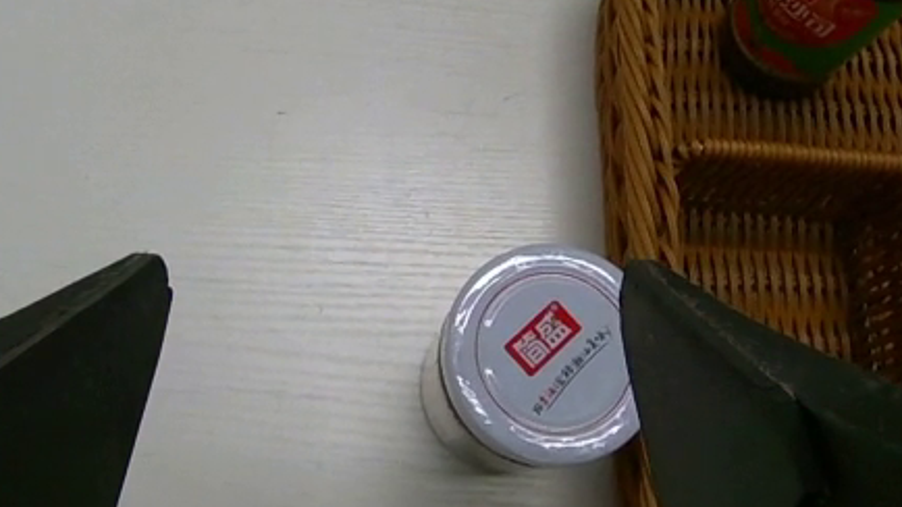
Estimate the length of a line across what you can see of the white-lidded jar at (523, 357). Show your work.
Real span ≈ 5.8 cm
Edges: (511, 252), (536, 467)
Span in pixels = √((536 - 511)² + (467 - 252)²) = 216 px
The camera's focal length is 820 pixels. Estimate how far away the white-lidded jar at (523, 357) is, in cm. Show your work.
Distance = focal length × real span / span in pixels = 820 × 5.8 / 216 = 22.0 cm
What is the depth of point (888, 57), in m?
0.368
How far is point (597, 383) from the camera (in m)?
0.221
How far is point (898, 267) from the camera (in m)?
0.295
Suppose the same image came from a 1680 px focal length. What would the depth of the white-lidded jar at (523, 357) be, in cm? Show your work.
Distance = focal length × real span / span in pixels = 1680 × 5.8 / 216 = 45.1 cm
